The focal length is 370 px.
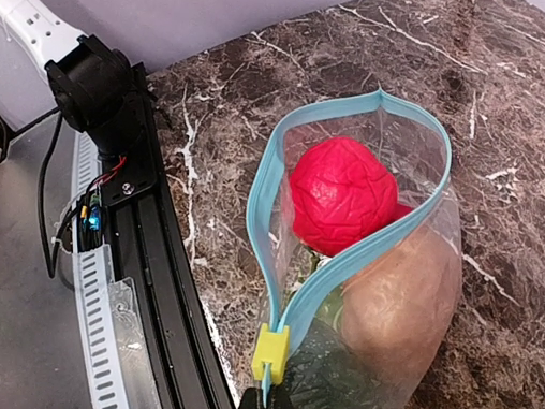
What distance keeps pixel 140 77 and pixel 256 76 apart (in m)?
0.209

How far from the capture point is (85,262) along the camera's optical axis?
35.7 cm

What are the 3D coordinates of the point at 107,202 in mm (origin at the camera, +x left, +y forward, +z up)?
(187, 391, 3)

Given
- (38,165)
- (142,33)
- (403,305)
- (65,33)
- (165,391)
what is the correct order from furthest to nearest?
1. (142,33)
2. (38,165)
3. (65,33)
4. (165,391)
5. (403,305)

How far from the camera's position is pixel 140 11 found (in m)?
0.499

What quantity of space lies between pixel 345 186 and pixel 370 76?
0.306m

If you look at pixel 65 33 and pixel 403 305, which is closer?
pixel 403 305

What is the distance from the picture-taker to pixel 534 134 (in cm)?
33.9

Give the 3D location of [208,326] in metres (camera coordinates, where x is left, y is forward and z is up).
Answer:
(0.054, 0.295, -0.103)

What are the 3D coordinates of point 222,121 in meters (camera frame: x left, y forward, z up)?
(0.061, 0.441, 0.101)

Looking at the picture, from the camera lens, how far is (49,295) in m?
0.342

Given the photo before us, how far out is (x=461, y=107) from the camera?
380 millimetres

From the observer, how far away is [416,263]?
15.9 cm

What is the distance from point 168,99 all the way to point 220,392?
15.50 inches

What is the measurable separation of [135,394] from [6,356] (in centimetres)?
18.0

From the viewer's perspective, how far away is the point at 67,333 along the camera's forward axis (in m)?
0.312

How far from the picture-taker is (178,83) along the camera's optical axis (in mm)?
515

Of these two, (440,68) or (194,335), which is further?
(440,68)

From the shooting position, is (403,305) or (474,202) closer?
(403,305)

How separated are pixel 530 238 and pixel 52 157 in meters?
0.612

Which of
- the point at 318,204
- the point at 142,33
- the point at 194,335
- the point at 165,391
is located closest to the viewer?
the point at 318,204

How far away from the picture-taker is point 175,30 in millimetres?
545

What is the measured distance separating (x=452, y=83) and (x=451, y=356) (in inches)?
12.89
